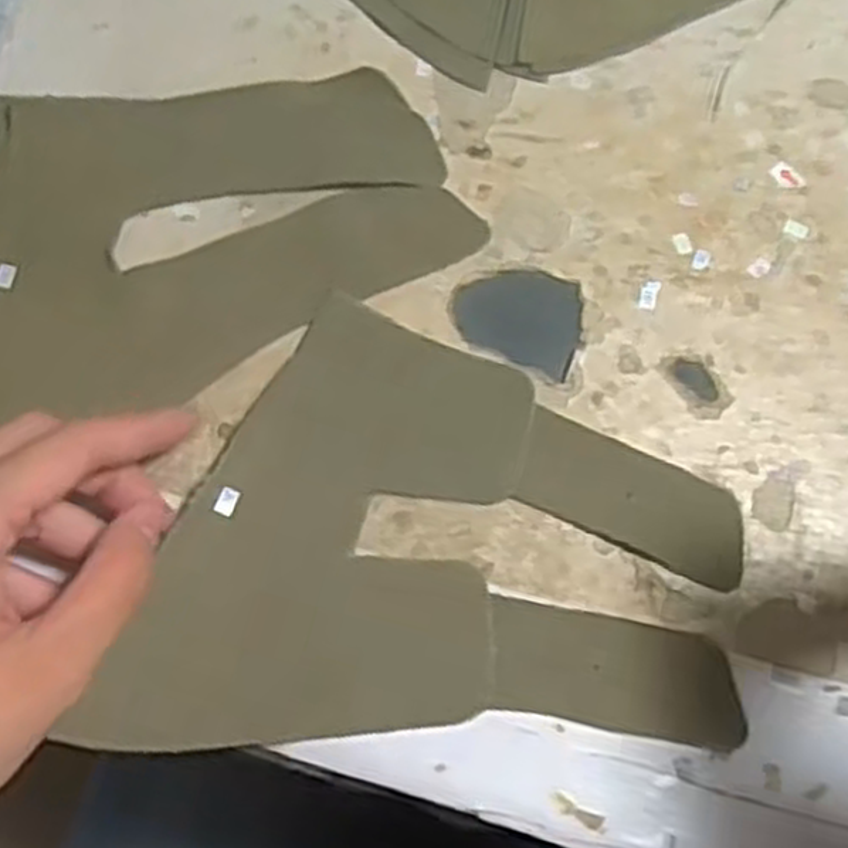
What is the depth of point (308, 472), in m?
0.306
